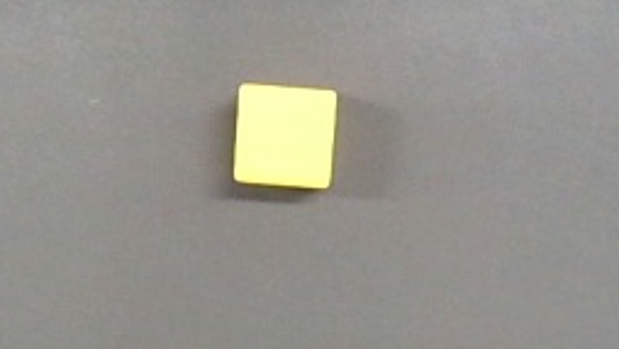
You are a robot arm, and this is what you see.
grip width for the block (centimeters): 4.9
